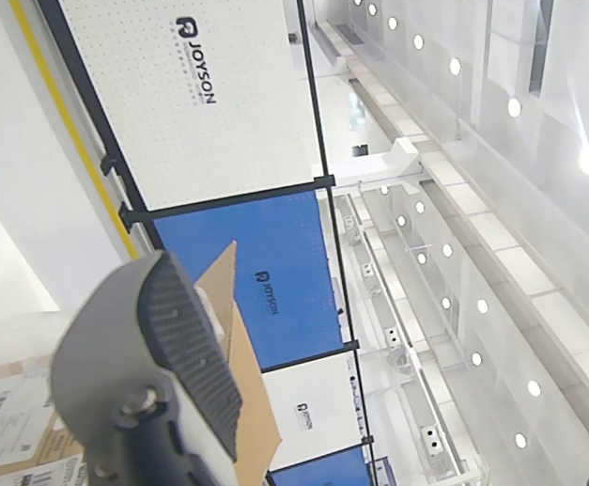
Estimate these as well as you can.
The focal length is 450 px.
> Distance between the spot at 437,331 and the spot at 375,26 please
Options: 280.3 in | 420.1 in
280.3 in
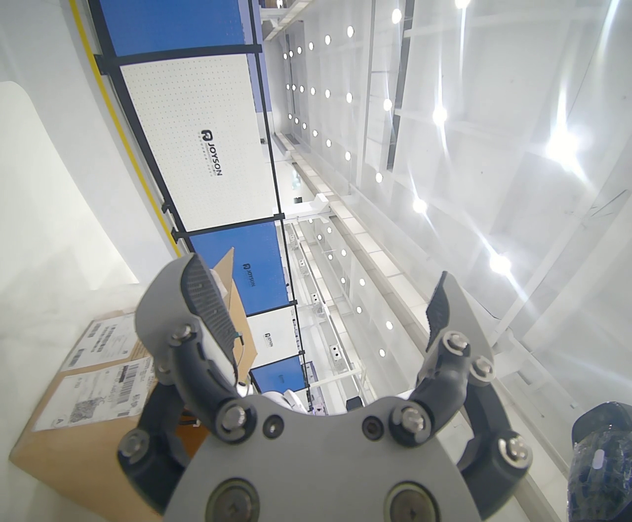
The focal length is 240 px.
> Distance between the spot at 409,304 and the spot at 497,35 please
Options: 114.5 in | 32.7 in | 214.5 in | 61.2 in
214.5 in
